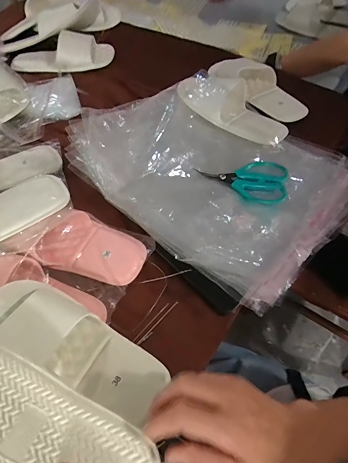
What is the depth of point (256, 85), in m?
0.612
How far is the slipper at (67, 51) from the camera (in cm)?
70.8
